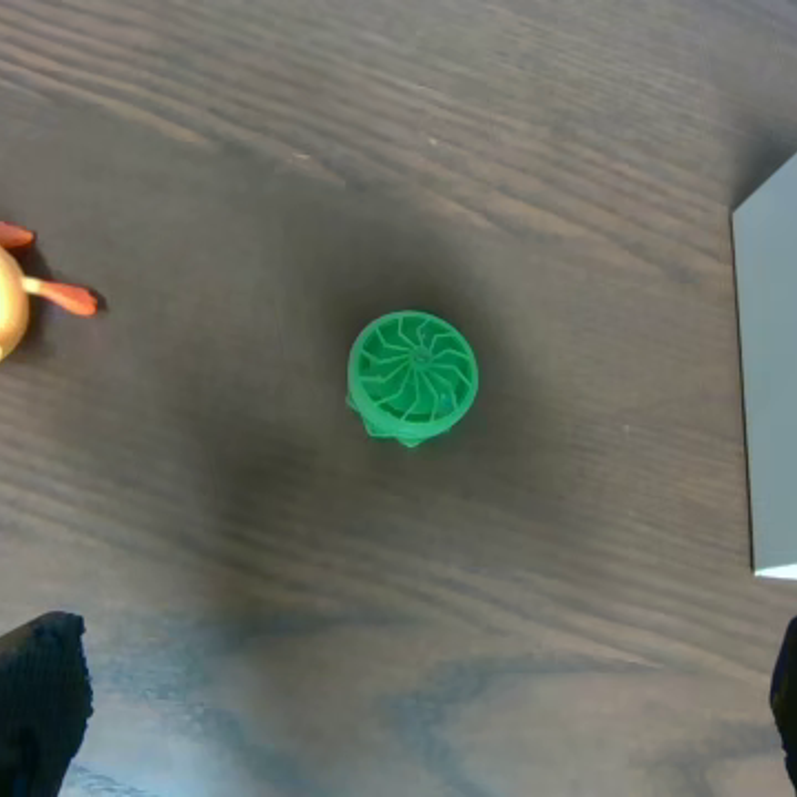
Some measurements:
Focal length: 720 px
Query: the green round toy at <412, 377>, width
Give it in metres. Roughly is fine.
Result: 0.05 metres
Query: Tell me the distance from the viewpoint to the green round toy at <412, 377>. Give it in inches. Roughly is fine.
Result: 11 inches
